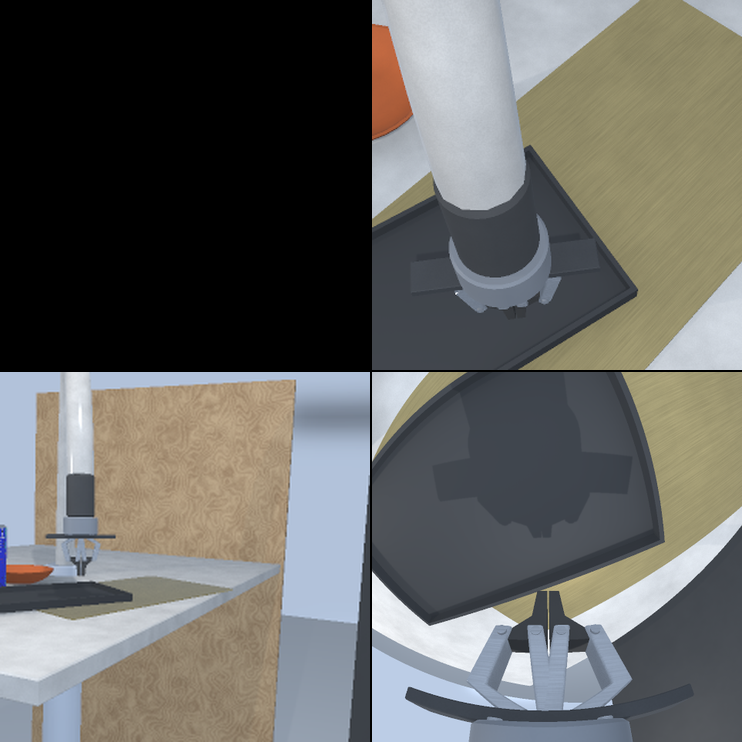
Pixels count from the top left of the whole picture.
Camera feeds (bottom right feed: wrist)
Range to the tray at pixel <506, 490>?
=> approximately 11.0 centimetres
Depth to point <736, 633>, please.
=> approximately 25.8 centimetres
Does point <613, 442> lie beyond 4.3 centimetres of the camera?
=> yes
Is point <394, 584> or point <645, 399> the nearer one?
=> point <645, 399>
Please determine how far apart point <613, 442> and the tray at pixel <506, 490> are.
=> approximately 7.2 centimetres
Distance of point <599, 431> relative to point <628, 405>?
=> approximately 2.4 centimetres
How much more remote from the camera is point <490, 594> than point <628, 405>?
=> approximately 8.7 centimetres
